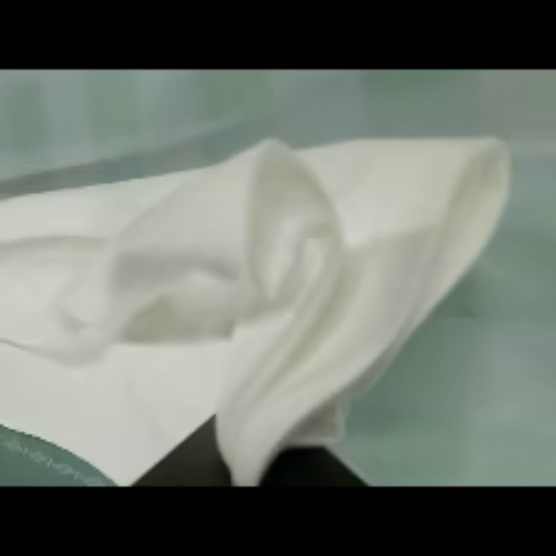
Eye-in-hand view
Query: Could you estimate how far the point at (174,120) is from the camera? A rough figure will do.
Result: ~26 cm
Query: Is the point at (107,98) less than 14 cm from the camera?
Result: No
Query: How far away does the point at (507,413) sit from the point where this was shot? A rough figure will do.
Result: ~19 cm
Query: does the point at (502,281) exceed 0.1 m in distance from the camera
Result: Yes
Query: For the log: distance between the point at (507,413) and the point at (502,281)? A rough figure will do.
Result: ~5 cm
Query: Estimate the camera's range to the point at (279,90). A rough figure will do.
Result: ~23 cm
